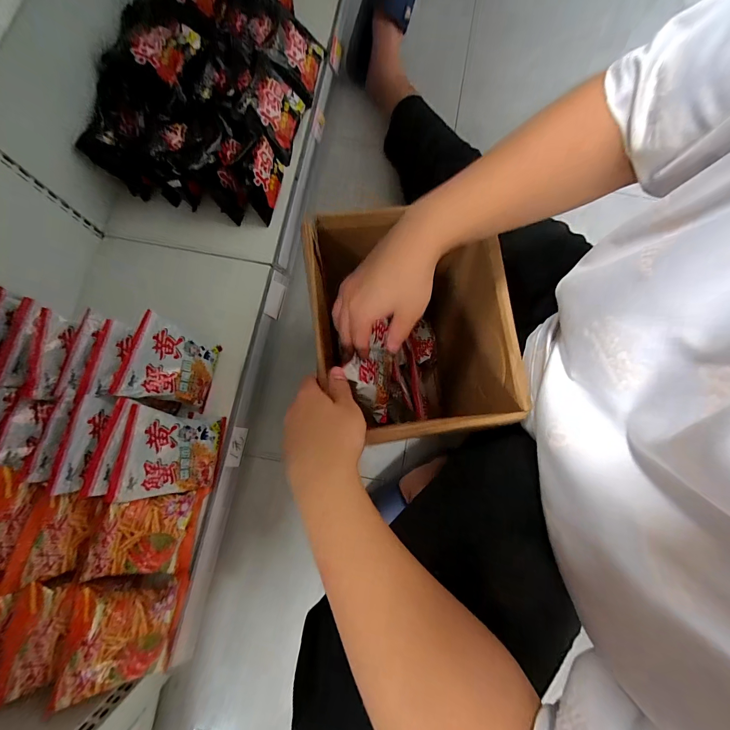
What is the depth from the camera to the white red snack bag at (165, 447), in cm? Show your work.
Opposite edges: (118, 453), (215, 472)
True span across the view ~ 15.5 cm
Apparent span = sqrt((215 - 118)**2 + (472 - 453)**2) = 99 px
Focal length ~ 340 px
Depth = focal length * true span / apparent span = 340 * 15.5 / 99 = 53.2 cm
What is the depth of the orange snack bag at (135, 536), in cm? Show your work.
Opposite edges: (79, 579), (206, 491)
True span across the view ~ 23.8 cm
Apparent span = sqrt((206 - 79)**2 + (579 - 491)**2) = 155 px
Depth = focal length * true span / apparent span = 340 * 23.8 / 155 = 52.2 cm
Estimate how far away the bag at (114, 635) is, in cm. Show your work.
Opposite edges: (175, 579), (51, 709)
True span across the view ~ 25.5 cm
Apparent span = sqrt((175 - 51)**2 + (709 - 579)**2) = 180 px
Depth = focal length * true span / apparent span = 340 * 25.5 / 180 = 48.2 cm
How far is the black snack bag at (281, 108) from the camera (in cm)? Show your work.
Opposite edges: (258, 62), (287, 165)
True span across the view ~ 21.7 cm
Apparent span = sqrt((287 - 258)**2 + (165 - 62)**2) = 107 px
Depth = focal length * true span / apparent span = 340 * 21.7 / 107 = 69.0 cm
